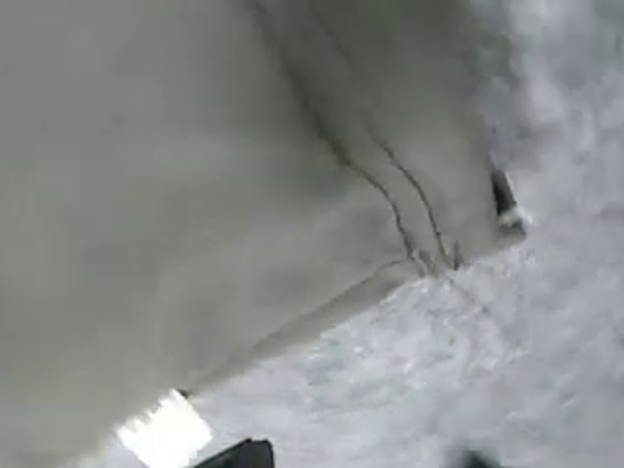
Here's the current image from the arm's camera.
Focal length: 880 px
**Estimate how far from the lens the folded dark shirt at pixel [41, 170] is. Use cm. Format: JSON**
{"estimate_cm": 17.1}

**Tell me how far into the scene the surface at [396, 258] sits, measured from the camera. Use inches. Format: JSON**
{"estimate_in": 7.0}

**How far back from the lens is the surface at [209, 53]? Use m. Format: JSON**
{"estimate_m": 0.160}

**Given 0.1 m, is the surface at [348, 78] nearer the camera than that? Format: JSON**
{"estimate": false}

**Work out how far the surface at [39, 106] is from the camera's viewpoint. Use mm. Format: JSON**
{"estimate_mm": 166}

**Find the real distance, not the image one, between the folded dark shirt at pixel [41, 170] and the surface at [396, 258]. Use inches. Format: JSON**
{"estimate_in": 2.8}

